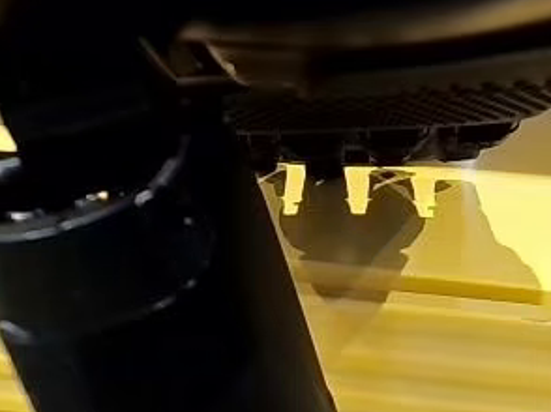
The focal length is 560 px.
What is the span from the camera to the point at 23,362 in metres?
0.060

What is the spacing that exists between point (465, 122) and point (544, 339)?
51 millimetres

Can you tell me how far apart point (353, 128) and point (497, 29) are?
0.028 metres

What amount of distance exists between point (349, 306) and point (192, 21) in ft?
0.229

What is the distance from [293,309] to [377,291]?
0.156ft

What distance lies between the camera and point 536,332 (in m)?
0.102

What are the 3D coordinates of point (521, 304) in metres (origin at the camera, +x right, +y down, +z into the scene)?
(0.049, 0.019, 0.106)

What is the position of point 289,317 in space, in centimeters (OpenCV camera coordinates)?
(0.2, 1.3, 6.7)

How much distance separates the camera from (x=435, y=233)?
0.129 meters

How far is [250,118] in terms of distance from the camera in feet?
0.239

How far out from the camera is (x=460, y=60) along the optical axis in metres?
0.056

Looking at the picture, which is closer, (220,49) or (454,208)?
(220,49)

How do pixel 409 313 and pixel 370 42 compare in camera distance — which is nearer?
pixel 370 42

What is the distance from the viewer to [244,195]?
6.4 centimetres

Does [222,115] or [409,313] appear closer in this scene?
[222,115]

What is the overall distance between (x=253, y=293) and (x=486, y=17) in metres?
0.036

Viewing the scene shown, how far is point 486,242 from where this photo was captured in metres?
0.124

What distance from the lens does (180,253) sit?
5.9 cm

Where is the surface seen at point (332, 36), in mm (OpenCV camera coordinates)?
(5, -15, 54)

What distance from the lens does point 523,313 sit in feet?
0.341

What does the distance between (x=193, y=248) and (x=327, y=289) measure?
57mm
